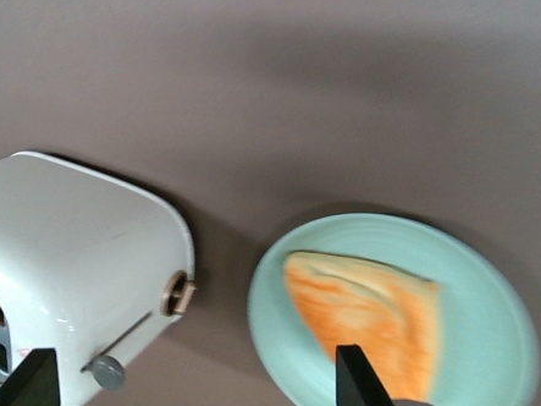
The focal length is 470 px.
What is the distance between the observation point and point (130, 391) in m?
0.522

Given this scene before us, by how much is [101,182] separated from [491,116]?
304mm

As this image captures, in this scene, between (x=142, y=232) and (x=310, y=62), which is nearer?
(x=310, y=62)

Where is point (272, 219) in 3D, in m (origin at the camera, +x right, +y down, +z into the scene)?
(0.001, 0.013, 0.380)

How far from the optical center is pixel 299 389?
404 mm

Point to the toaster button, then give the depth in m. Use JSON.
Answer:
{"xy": [109, 372], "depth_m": 0.299}

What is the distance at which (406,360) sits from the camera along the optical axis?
1.111 ft

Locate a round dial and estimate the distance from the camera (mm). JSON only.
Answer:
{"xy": [182, 294], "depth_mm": 386}

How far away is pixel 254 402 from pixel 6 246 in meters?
0.275

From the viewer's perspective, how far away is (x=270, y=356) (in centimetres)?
40.0

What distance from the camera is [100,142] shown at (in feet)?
1.381

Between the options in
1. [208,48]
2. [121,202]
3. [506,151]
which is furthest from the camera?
[121,202]

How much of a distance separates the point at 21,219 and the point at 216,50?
0.191 meters

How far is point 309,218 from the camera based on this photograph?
0.368 m

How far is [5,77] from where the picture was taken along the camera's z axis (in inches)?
17.34

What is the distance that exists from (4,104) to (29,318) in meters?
0.272

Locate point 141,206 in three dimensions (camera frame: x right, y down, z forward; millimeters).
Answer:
(-107, 2, 381)

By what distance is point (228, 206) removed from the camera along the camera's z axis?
0.391m

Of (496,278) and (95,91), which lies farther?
(95,91)
